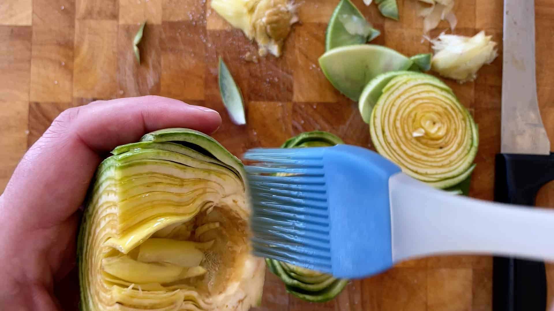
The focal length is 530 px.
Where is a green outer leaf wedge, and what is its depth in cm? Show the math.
Pixel: (360, 66)
Opposite edges: (323, 73), (409, 58)
Span in pixels = sqrt((409 - 323)**2 + (73 - 58)**2) = 87 px
Physical span ~ 4.5 cm
Distance = focal length * physical span / span in pixels = 530 * 4.5 / 87 = 27.4 cm
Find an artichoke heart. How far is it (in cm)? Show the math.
Pixel: (169, 229)
Opposite edges: (154, 309), (185, 130)
Span in pixels = sqrt((185 - 154)**2 + (309 - 130)**2) = 182 px
Physical span ~ 7.1 cm
Distance = focal length * physical span / span in pixels = 530 * 7.1 / 182 = 20.7 cm
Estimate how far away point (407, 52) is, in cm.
28.2
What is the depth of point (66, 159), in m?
0.23
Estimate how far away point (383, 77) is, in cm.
27.2
